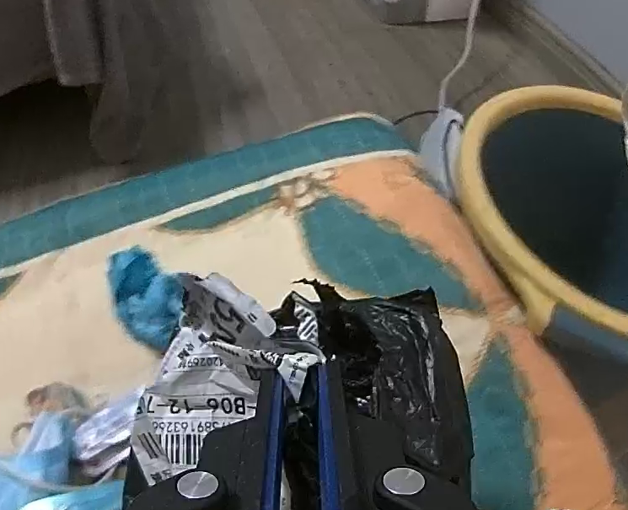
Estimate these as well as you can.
Question: Give me the range from the camera to the surface at (115,285). I need it in cm. Format: JSON
Answer: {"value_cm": 30.4}

Question: Give me the range from the camera to the surface at (374,111). I need it in cm. Format: JSON
Answer: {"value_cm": 82.6}

Question: Give me the range from the camera to the surface at (486,347). I need it in cm. Format: JSON
Answer: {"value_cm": 28.9}

Question: Give me the range from the camera to the surface at (32,72). I need it in cm. Format: JSON
Answer: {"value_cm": 63.9}

Question: Give me the range from the camera to the surface at (265,119). I need it in cm. Format: JSON
Answer: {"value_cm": 81.8}

Question: Give me the range from the camera to the surface at (567,28). I need it in cm. Format: JSON
Answer: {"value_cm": 85.7}

Question: Please report the distance between the lens and the surface at (550,488). I need it in cm. Format: JSON
Answer: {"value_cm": 23.5}

